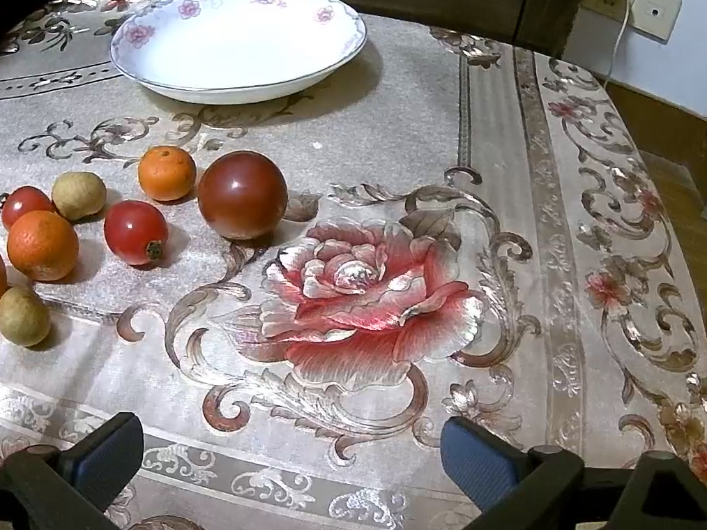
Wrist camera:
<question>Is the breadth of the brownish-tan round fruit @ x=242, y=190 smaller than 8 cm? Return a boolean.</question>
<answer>True</answer>
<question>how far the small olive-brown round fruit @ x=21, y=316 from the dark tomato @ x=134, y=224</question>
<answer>~6.5 cm</answer>
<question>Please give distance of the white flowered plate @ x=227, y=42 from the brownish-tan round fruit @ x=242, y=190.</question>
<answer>~20.6 cm</answer>
